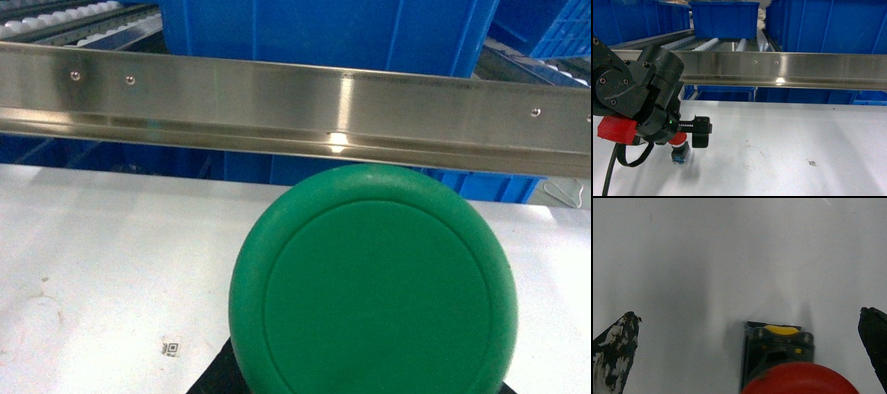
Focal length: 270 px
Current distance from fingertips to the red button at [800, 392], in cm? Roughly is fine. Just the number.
4
